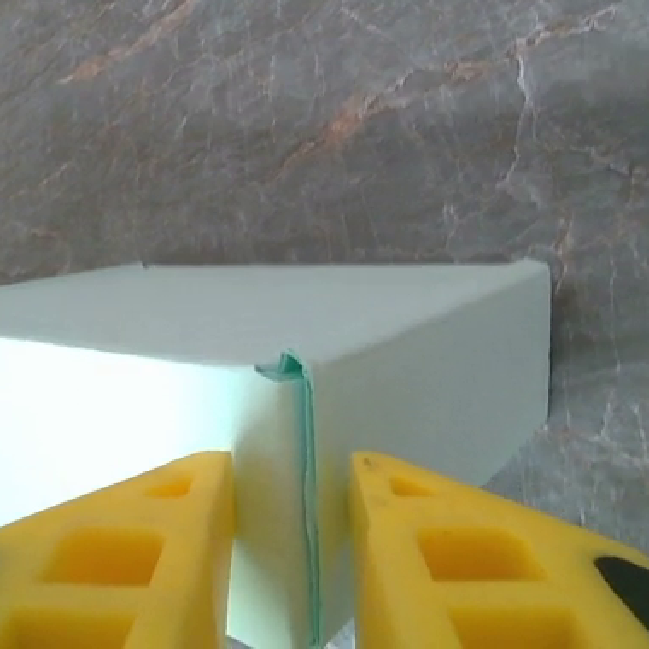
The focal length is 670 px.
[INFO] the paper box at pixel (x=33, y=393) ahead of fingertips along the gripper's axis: 3.0 cm
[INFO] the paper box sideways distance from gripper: 4.8 cm to the left
